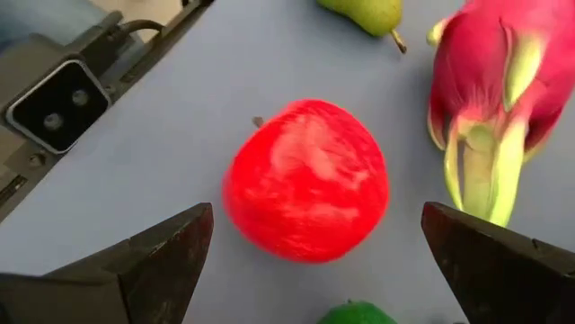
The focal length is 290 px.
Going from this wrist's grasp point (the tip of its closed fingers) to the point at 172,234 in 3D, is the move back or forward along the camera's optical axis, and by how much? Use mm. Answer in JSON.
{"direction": "back", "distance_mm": 32}

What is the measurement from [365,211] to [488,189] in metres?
0.09

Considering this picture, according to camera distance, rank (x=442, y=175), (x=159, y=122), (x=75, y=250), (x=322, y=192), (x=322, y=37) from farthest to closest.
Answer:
(x=322, y=37) → (x=442, y=175) → (x=159, y=122) → (x=75, y=250) → (x=322, y=192)

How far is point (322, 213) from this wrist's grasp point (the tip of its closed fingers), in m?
0.01

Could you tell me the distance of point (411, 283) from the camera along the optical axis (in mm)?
182

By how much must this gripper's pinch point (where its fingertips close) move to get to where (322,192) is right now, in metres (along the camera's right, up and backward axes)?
(0.004, 0.007, -0.012)

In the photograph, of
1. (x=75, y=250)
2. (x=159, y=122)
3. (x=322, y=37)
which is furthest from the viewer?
(x=322, y=37)

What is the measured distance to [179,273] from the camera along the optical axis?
0.08 metres

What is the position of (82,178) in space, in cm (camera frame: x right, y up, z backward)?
(-11.9, -0.9, -16.6)

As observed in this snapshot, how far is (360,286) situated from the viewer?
0.17 metres

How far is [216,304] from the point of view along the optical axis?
157 millimetres

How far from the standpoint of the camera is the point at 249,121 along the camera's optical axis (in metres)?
0.20

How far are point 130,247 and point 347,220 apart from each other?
82 millimetres

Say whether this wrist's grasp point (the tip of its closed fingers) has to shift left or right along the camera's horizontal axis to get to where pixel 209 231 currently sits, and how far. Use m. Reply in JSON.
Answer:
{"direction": "left", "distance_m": 0.039}

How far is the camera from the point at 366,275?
178 millimetres

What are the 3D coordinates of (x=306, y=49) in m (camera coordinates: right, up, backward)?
(0.014, 0.091, -0.231)

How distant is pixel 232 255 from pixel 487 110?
0.17 metres

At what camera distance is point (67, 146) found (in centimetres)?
16.3

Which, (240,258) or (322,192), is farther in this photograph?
(240,258)

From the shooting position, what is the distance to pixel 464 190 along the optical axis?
0.18 m

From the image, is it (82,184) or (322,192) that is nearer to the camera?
(322,192)

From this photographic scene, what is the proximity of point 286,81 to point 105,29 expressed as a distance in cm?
11.6

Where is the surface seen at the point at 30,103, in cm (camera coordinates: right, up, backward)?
(-11.9, 2.8, -13.3)

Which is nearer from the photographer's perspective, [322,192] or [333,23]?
[322,192]

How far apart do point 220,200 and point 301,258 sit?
0.07 meters

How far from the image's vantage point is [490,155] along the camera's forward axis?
0.549 ft

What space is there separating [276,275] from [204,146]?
0.300 ft
